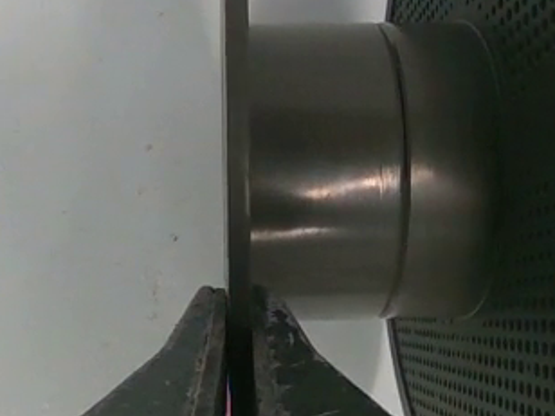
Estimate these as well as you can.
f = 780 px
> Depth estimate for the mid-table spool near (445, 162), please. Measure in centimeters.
18.7 cm
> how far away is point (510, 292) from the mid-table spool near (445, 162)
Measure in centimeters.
3.4 cm
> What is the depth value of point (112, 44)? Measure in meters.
0.321 m
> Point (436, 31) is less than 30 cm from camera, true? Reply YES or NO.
YES
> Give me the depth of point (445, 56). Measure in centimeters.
19.6 cm
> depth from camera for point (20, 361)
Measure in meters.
0.292 m
